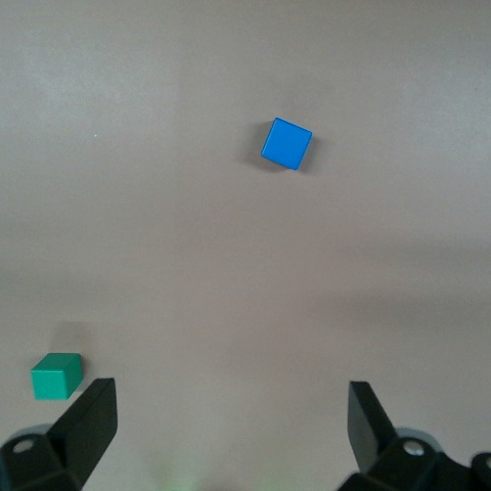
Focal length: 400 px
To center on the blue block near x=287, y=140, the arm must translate right.
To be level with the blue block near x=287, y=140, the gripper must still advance 341mm.
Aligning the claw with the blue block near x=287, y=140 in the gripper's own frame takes 45mm to the right and 152mm up.
